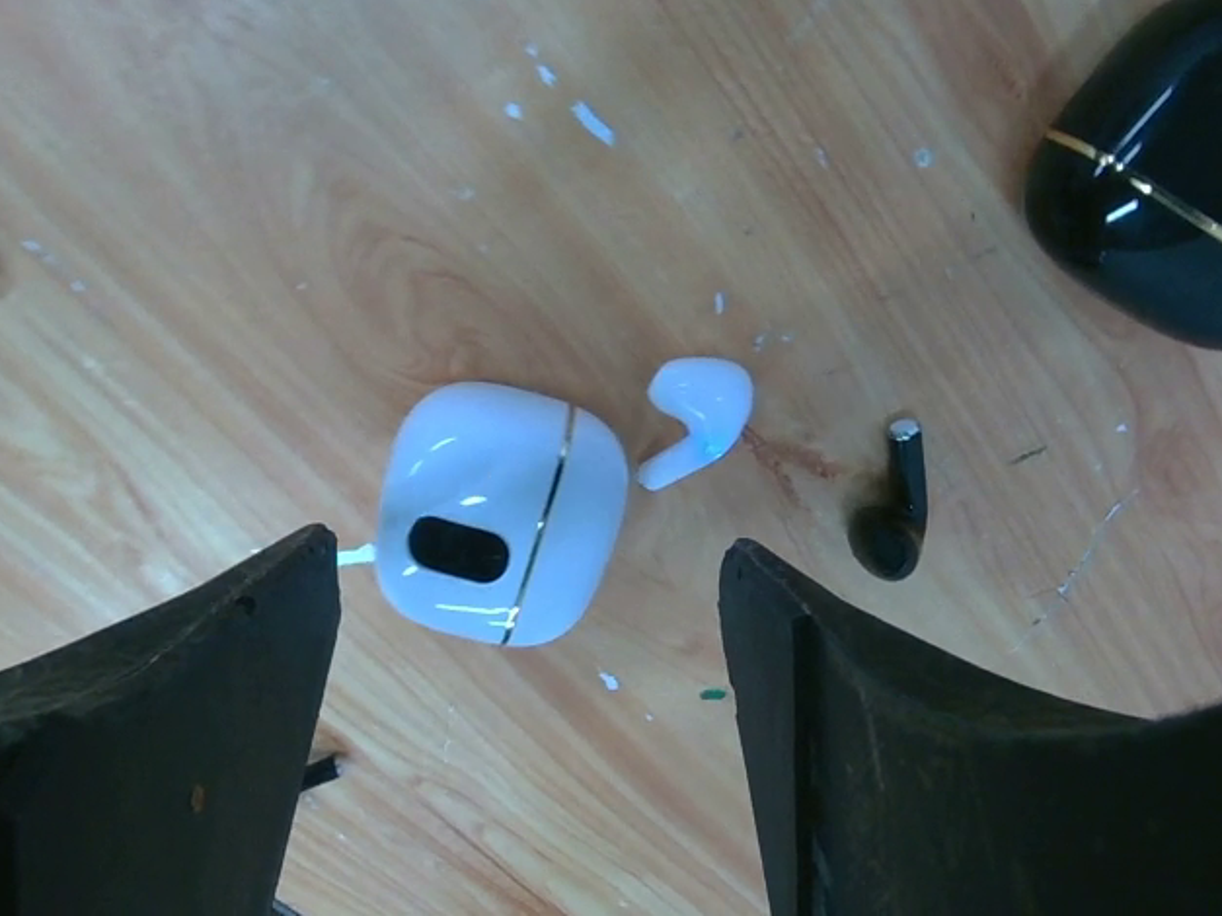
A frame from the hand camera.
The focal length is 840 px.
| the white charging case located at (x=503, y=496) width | 4.3 cm. |
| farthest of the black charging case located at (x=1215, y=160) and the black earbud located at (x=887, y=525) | The black earbud. |
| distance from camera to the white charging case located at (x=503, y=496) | 14.7 cm. |
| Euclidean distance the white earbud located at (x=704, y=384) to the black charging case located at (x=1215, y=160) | 7.9 cm. |
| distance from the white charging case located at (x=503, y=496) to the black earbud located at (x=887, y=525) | 7.6 cm. |
